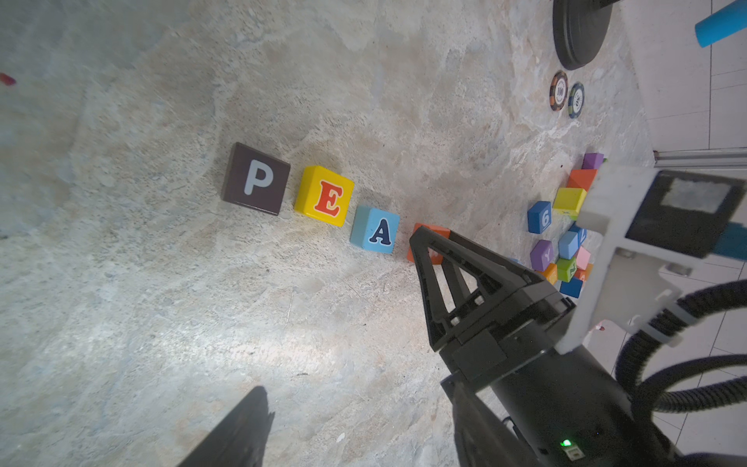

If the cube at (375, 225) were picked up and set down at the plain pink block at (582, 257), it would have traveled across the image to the right.
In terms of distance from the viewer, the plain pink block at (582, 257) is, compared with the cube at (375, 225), farther.
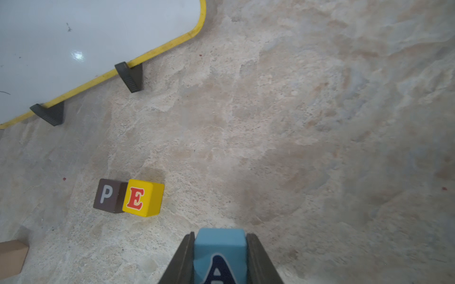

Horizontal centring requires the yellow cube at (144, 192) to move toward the right.
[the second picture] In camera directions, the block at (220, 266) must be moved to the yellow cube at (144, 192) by 0.073 m left, 0.011 m up and 0.083 m forward.
